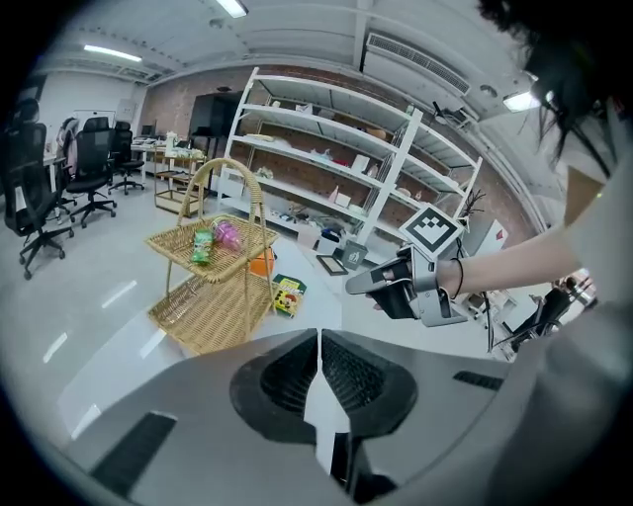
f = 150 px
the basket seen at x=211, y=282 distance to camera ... 5.7 inches
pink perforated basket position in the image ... no pink perforated basket in this image
